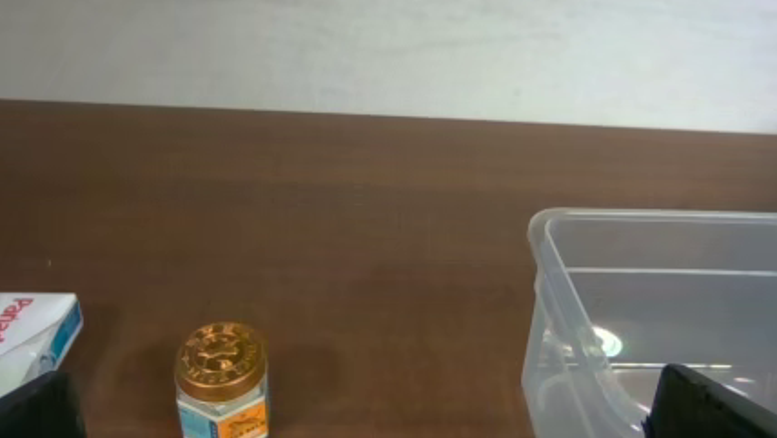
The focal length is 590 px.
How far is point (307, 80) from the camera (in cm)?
61.8
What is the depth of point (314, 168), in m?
0.523
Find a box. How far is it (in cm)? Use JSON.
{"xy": [9, 346], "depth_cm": 28.2}
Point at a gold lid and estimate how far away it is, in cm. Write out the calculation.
Position in the image: (218, 371)
Edge pixels: (177, 362), (265, 362)
Apparent span = 265 - 177 = 88 px
Actual span: about 3.9 cm
Distance = focal length * actual span / apparent span = 590 * 3.9 / 88 = 26.1 cm
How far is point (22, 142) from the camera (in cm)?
54.1
